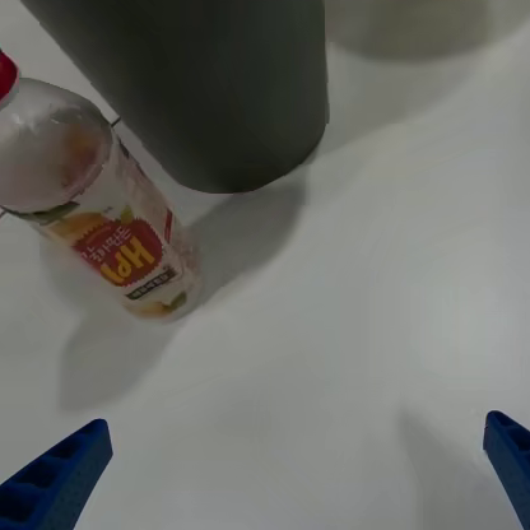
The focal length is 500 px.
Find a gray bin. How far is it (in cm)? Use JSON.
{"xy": [212, 27], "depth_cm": 26.4}
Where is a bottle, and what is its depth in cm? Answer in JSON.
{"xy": [59, 163], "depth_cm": 22.9}
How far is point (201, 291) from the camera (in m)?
0.361
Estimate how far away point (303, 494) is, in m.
0.292
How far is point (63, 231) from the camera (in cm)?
25.4
